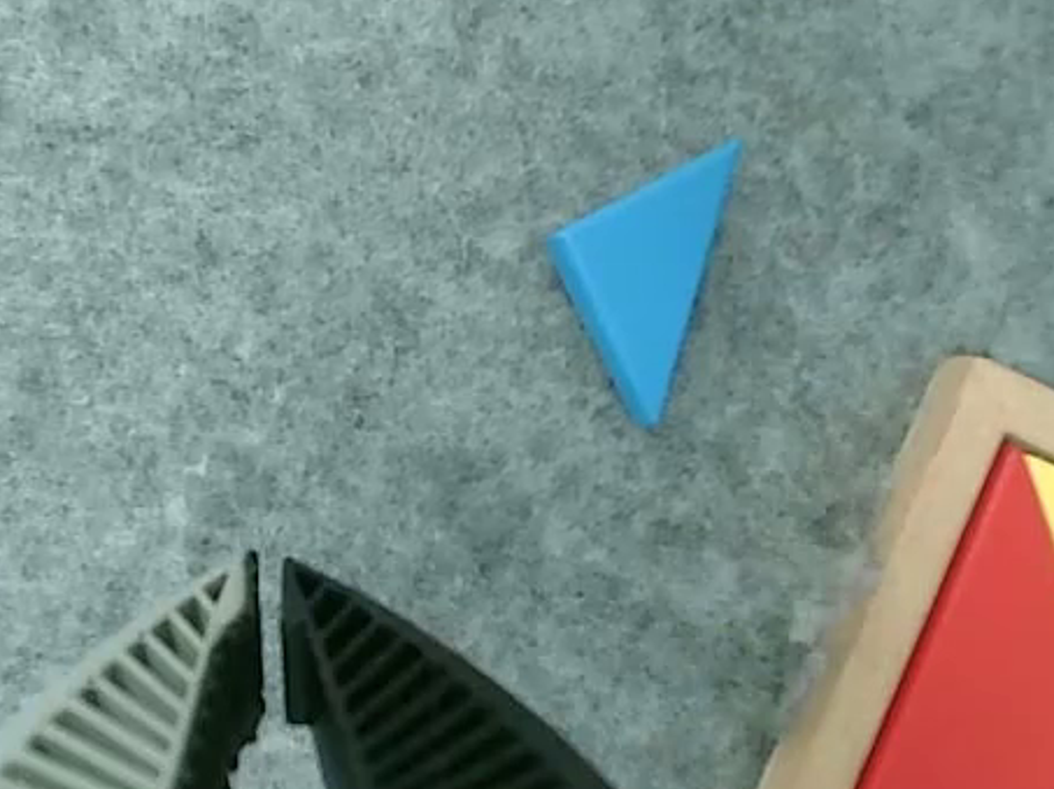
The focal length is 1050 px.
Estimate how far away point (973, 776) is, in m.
0.166
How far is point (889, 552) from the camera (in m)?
0.171
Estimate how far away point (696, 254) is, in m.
0.168
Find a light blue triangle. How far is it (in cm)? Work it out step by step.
Location: (647, 280)
Endpoints: (550, 241), (700, 286)
Size in pixels = sqrt((700 - 550)^2 + (286 - 241)^2) = 157 px
Real size: about 2.5 cm
Depth = focal length * real size / size in pixels = 1050 * 2.5 / 157 = 16.7 cm
